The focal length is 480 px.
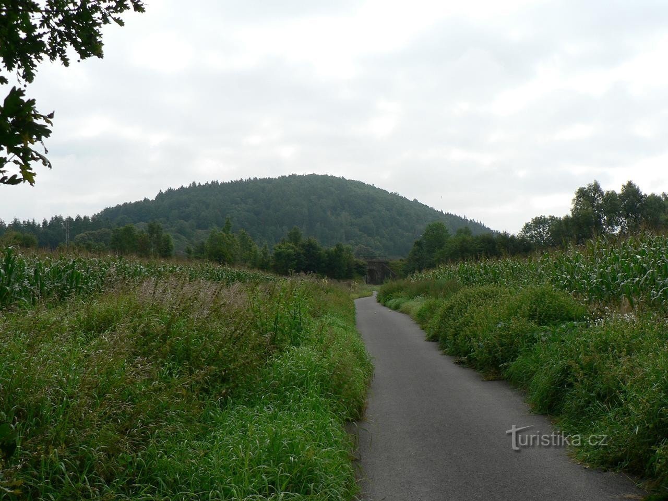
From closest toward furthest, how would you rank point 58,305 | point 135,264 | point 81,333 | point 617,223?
point 81,333, point 58,305, point 135,264, point 617,223

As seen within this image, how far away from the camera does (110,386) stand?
3.90 metres

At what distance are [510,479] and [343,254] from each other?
7110 centimetres

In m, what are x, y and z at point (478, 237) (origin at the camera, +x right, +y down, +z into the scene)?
(19.14, -1.69, 63.47)

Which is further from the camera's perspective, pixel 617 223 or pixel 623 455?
pixel 617 223

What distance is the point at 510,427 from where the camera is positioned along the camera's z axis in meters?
5.44

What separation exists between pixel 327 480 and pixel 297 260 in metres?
65.6

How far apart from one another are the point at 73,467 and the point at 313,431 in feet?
6.57

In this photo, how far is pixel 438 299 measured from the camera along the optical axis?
16859mm

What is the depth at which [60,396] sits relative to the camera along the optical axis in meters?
3.58

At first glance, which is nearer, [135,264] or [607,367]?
[607,367]

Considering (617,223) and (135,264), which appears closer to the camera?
(135,264)

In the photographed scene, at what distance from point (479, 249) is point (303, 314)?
5286cm

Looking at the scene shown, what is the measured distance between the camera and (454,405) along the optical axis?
6.44 metres

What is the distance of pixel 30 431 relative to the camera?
3.21m

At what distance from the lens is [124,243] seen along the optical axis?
158 ft

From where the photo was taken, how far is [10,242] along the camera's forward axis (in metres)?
9.55

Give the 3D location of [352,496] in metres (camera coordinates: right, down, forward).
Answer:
(0.15, 1.94, 3.80)

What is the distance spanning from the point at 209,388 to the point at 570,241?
1116cm

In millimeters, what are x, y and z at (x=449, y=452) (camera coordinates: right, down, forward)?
(1147, 2001, 4766)

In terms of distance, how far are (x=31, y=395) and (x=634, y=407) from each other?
16.0ft

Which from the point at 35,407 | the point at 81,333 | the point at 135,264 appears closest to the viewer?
the point at 35,407

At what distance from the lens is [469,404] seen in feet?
21.2
